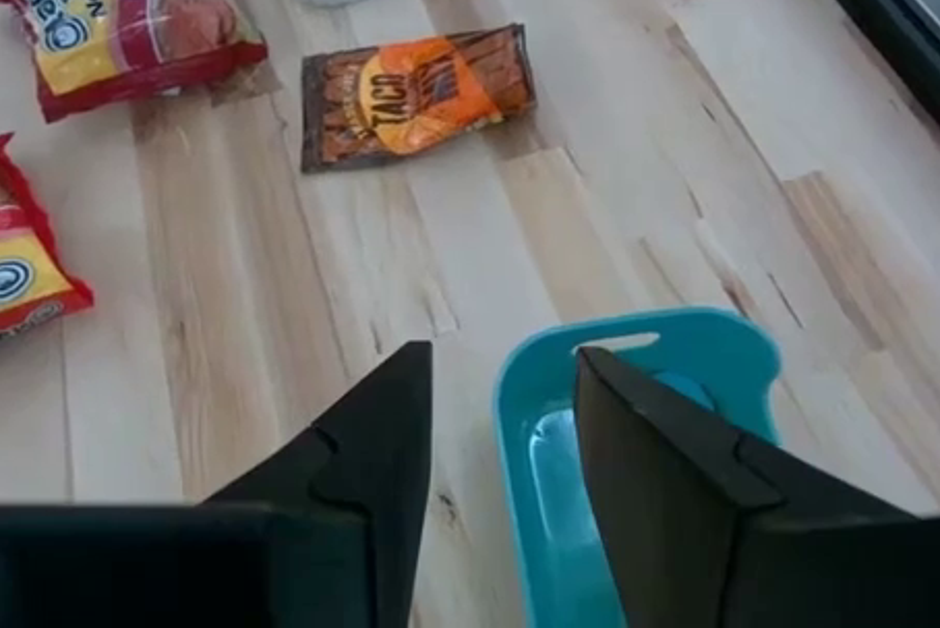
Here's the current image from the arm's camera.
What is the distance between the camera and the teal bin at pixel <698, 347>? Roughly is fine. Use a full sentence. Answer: The teal bin at pixel <698, 347> sits 26 centimeters from the camera.
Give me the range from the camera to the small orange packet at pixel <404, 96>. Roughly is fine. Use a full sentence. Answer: Relative to the camera, the small orange packet at pixel <404, 96> sits at a depth of 36 centimeters.
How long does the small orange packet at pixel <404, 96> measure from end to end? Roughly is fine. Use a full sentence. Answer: The overall length of the small orange packet at pixel <404, 96> works out to 12 centimeters.
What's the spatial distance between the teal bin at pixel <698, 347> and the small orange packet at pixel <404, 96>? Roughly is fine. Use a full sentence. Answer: Taking depth into account, the teal bin at pixel <698, 347> and the small orange packet at pixel <404, 96> are 20 centimeters apart.
